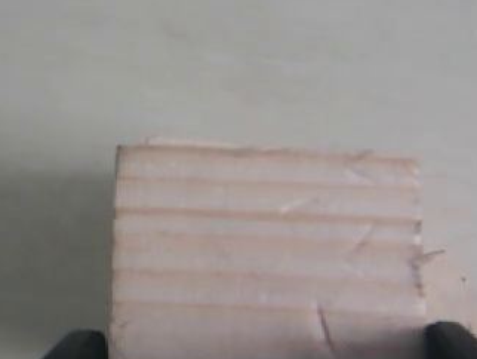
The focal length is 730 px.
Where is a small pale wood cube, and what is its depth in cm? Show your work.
Location: (268, 319)
Edges: (113, 306), (424, 306)
Size in pixels = 424 - 113 = 311 px
Physical size ≈ 4.6 cm
Distance from the camera = focal length * physical size / size in pixels = 730 * 4.6 / 311 = 10.8 cm
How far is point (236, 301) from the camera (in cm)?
10.8
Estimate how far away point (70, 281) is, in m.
0.304
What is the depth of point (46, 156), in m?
0.312
